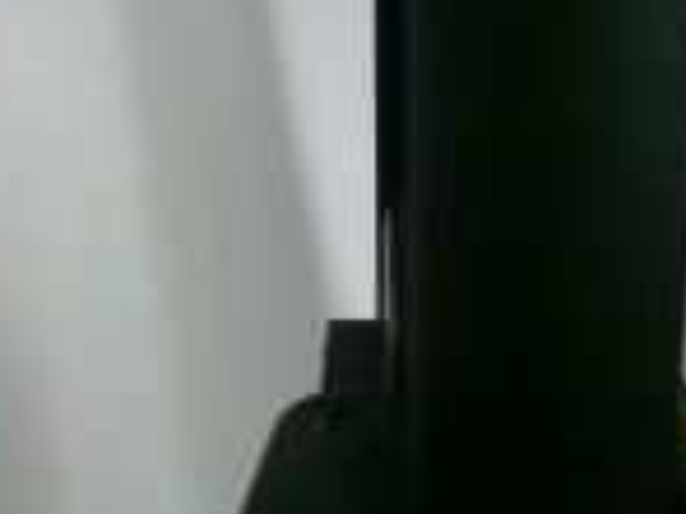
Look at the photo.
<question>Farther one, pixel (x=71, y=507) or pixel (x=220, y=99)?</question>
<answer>Pixel (x=220, y=99).</answer>
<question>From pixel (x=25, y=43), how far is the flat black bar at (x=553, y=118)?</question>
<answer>15.6 cm.</answer>
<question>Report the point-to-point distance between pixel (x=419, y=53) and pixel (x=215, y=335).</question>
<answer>14.1 cm.</answer>
